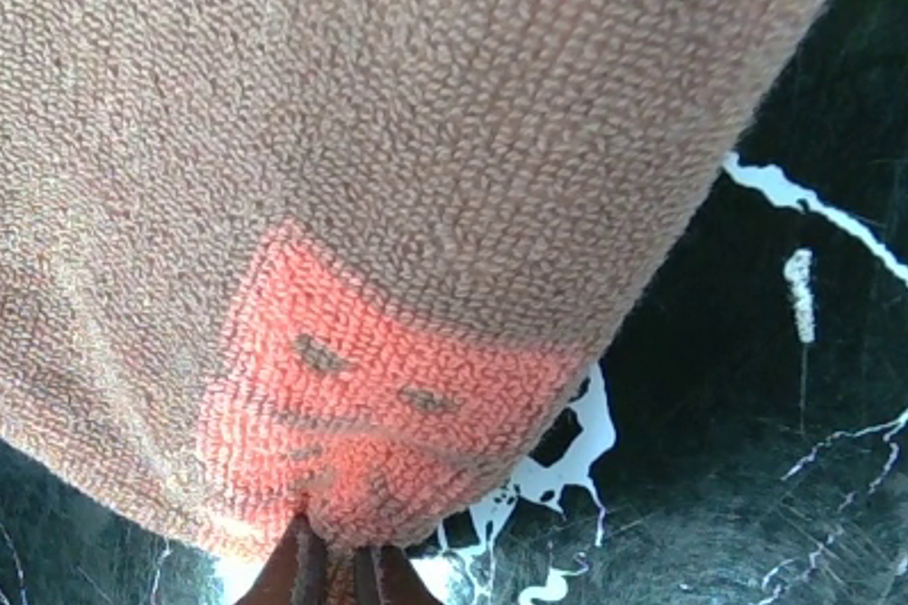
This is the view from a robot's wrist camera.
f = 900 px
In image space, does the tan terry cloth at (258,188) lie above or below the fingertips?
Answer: Above
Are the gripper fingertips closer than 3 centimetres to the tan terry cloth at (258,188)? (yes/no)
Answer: No
